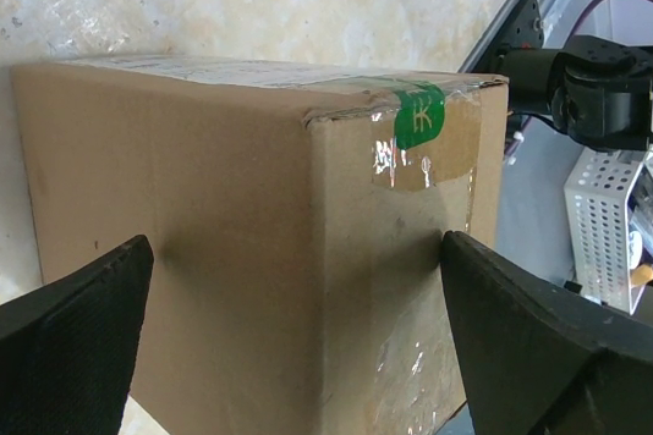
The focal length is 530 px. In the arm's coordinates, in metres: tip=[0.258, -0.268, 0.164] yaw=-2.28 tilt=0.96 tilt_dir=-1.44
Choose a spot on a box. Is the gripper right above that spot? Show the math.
Box: pixel (261, 252)
Where the gripper would land: (298, 245)
Offset right in the picture: about -0.026 m
Offset up in the picture: about 0.008 m
Picture right, in the arm's axes = (cos(yaw), sin(yaw)) = (cos(-2.28), sin(-2.28)) = (-0.651, -0.759)
Picture up, in the arm's axes = (-sin(yaw), cos(yaw)) = (0.759, -0.651)
Move = offset right * picture right + offset up * picture up = -0.026 * (-0.651, -0.759) + 0.008 * (0.759, -0.651) = (0.023, 0.015) m
Goal = tip + move = (0.258, -0.268) + (0.023, 0.015) = (0.281, -0.253) m
Length of the move = sqrt(0.023^2 + 0.015^2) = 0.027 m
Lined up (within 0.02 m)? 0.027 >= 0.02, so no
